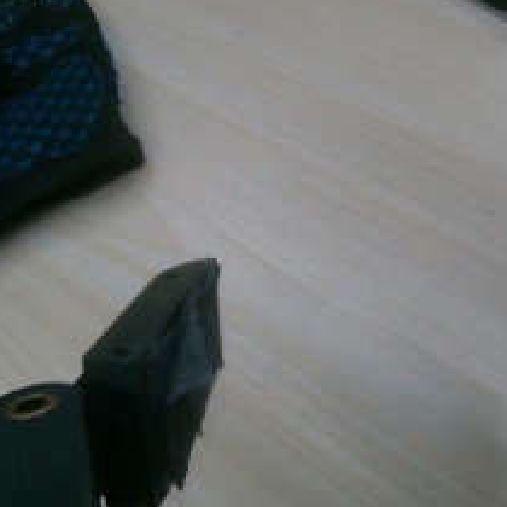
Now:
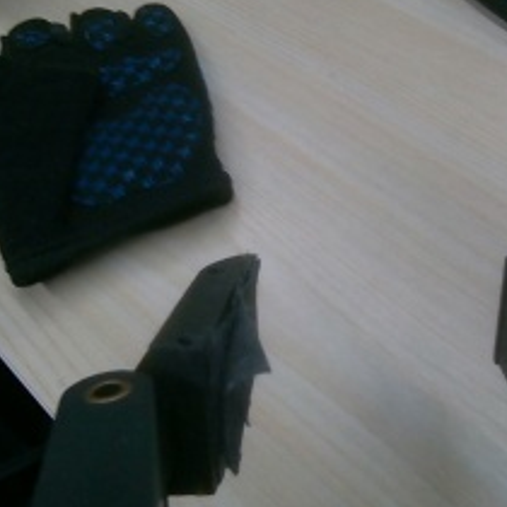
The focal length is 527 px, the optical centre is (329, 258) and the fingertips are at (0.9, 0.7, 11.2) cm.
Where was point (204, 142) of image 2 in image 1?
[109, 108]
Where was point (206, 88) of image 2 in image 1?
[110, 56]
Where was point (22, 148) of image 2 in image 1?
out of view
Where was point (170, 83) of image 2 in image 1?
[73, 55]
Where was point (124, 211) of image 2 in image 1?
[31, 182]
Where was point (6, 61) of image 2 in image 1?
out of view
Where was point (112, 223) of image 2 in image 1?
[19, 195]
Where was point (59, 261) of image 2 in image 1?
out of view
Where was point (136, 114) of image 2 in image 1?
[41, 89]
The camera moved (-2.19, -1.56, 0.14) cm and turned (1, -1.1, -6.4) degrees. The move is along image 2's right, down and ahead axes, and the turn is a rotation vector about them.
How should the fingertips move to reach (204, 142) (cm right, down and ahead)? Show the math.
Match in image 1: (109, 108)
Lens distortion: small
With the camera's turn undone = (109, 108) rotated by (-1, 1.1, 6.4) degrees = (139, 96)
Parallax in x = 139 - 204 = -65 px
Pixels from centre = 139 - 329 = -190 px
Depth = (focal length * move right - pixels from centre * move ahead) / parallax = (527 * (-2.19) - (-190) * 0.14) / (-65) = (-1154.13 - (-26.6)) / (-65) = -1127.53 / (-65) = 17.3 cm
Right of the camera = (x - centre x) * depth / focal length = (204 - 329) * 17.3 / 527 = -4.1 cm
Down from the camera = (y - centre y) * depth / focal length = (142 - 258) * 17.3 / 527 = -3.8 cm
Offset = (right, down, depth) - fingertips = (-4.1, -3.8, 17.3) - (0.9, 0.7, 11.2) = (-5.0, -4.5, 6.1) cm
Is that point where the fingertips would close? no
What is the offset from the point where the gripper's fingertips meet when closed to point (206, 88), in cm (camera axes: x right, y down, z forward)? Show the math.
Match in image 1: (110, 56)
Lens distortion: small
With the camera's turn undone = (110, 56) rotated by (-1, 1.1, 6.4) degrees = (146, 46)
Parallax in x = 146 - 206 = -60 px
Pixels from centre = 146 - 329 = -183 px
Depth = (focal length * move right - pixels from centre * move ahead) / parallax = (527 * (-2.19) - (-183) * 0.14) / (-60) = (-1154.13 - (-25.62)) / (-60) = -1128.51 / (-60) = 18.8 cm
Right of the camera = (x - centre x) * depth / focal length = (206 - 329) * 18.8 / 527 = -4.4 cm
Down from the camera = (y - centre y) * depth / focal length = (88 - 258) * 18.8 / 527 = -6.1 cm
Offset = (right, down, depth) - fingertips = (-4.4, -6.1, 18.8) - (0.9, 0.7, 11.2) = (-5.3, -6.8, 7.6) cm
Is that point where the fingertips would close? no
